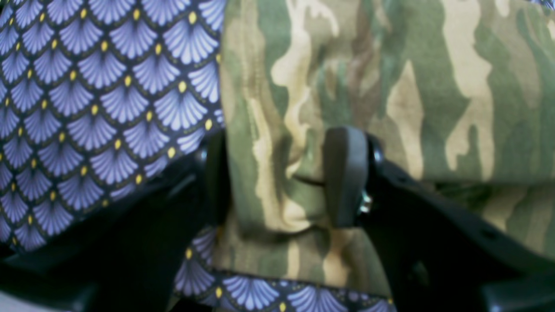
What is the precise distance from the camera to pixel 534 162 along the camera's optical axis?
101 millimetres

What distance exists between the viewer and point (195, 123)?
0.459ft

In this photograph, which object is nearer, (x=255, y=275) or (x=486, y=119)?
(x=486, y=119)

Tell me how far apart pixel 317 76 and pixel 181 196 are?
8.2cm

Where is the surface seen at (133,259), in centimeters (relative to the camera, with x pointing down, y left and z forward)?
(2.6, 3.8, 6.0)

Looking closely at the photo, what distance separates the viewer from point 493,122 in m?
0.10

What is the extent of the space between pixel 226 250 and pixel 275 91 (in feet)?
0.31

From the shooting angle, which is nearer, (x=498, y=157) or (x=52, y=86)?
(x=498, y=157)

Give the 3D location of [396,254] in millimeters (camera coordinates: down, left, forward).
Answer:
(31, -37, 77)

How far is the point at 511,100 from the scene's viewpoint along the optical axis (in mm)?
100

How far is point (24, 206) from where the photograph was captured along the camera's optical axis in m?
0.16

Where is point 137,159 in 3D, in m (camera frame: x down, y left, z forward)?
(0.001, 0.090, 0.146)

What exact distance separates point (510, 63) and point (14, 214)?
0.30 metres

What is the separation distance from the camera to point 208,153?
8.9cm

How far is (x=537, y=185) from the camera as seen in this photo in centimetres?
10.4

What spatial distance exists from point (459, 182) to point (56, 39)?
0.818 ft

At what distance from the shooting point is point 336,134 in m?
0.10

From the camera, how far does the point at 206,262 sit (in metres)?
0.14

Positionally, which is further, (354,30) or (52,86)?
(52,86)

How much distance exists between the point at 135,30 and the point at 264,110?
0.10 metres

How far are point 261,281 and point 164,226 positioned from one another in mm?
86
